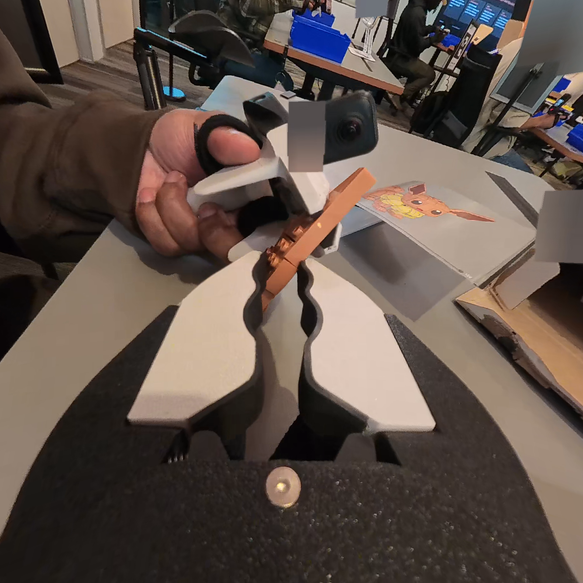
<question>How far away does the grey table at 102,309 sit from the point where this was shot, in cm? Return JSON.</question>
<answer>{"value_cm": 19.1}</answer>
<question>How far away does the open cardboard box at 542,328 sit from the point where this was shot, in cm? Return JSON.</question>
<answer>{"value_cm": 31.4}</answer>
<question>How far away does pixel 202,426 sit from the point where this was shot, in cm? Return JSON.</question>
<answer>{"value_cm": 6.5}</answer>
<question>How far away does pixel 497,127 sit from the point where this was shot, in cm? Return JSON.</question>
<answer>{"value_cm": 182.1}</answer>
<question>How far away does pixel 438,169 sit from the point where this was shot, in cm? Return JSON.</question>
<answer>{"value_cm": 55.1}</answer>
<question>How far away does pixel 572,299 sit from the point where this was shot, in cm? Return JSON.</question>
<answer>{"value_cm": 37.0}</answer>
<question>Need depth of pixel 528,184 from the camera. In cm, please. Return JSON.</question>
<answer>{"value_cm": 65.0}</answer>
